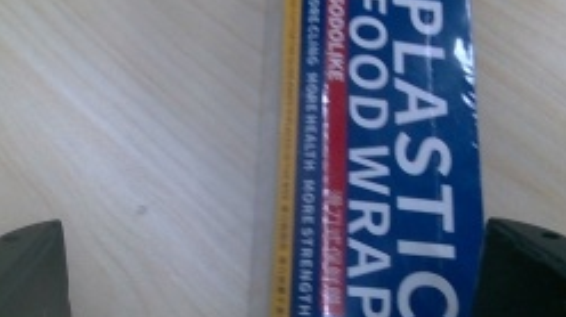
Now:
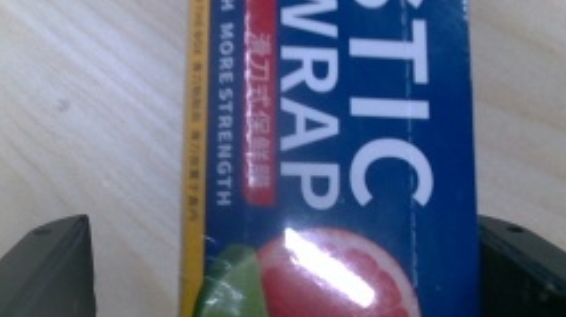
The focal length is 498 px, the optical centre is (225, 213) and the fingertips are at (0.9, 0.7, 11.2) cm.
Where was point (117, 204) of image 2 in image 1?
[183, 295]
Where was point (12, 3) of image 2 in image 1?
[105, 123]
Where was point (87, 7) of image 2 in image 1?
[167, 131]
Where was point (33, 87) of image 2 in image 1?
[117, 193]
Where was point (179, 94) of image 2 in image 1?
[240, 208]
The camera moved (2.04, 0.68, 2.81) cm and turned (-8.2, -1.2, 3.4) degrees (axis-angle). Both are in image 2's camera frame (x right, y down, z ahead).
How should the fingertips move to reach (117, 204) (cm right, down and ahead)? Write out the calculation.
In image 1: (183, 295)
Lens distortion: small
Without the rotation = (183, 295) rotated by (8.2, 1.2, -3.4) degrees = (197, 225)
Shift in x = 197 − 117 = 80 px
Pixels from centre = 197 − 225 = -28 px
Depth = (focal length × move right − pixels from centre × move ahead) ÷ shift = (498 × 2.04 − (-28) × 2.81) ÷ 80 = (1015.92 − (-78.68)) ÷ 80 = 1094.6 ÷ 80 = 13.7 cm
Right of the camera = (x − centre x) × depth ÷ focal length = (117 − 225) × 13.7 ÷ 498 = -3.0 cm
Down from the camera = (y − centre y) × depth ÷ focal length = (204 − 213) × 13.7 ÷ 498 = -0.2 cm
From the fingertips = (right, down, depth) − fingertips = (-3.0, -0.2, 13.7) − (0.9, 0.7, 11.2) = (-3.9, -0.9, 2.5) cm
If I closed now, would that point be between the fingertips? no
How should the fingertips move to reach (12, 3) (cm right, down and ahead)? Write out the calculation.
In image 1: (105, 123)
Lens distortion: small
Without the rotation = (105, 123) rotated by (8.2, 1.2, -3.4) degrees = (104, 55)
Shift in x = 104 − 12 = 92 px
Pixels from centre = 104 − 225 = -121 px
Depth = (focal length × move right − pixels from centre × move ahead) ÷ shift = (498 × 2.04 − (-121) × 2.81) ÷ 92 = (1015.92 − (-340.01)) ÷ 92 = 1355.93 ÷ 92 = 14.7 cm
Right of the camera = (x − centre x) × depth ÷ focal length = (12 − 225) × 14.7 ÷ 498 = -6.3 cm
Down from the camera = (y − centre y) × depth ÷ focal length = (3 − 213) × 14.7 ÷ 498 = -6.2 cm
From the fingertips = (right, down, depth) − fingertips = (-6.3, -6.2, 14.7) − (0.9, 0.7, 11.2) = (-7.2, -6.9, 3.5) cm
If I closed now, would that point be between the fingertips? no
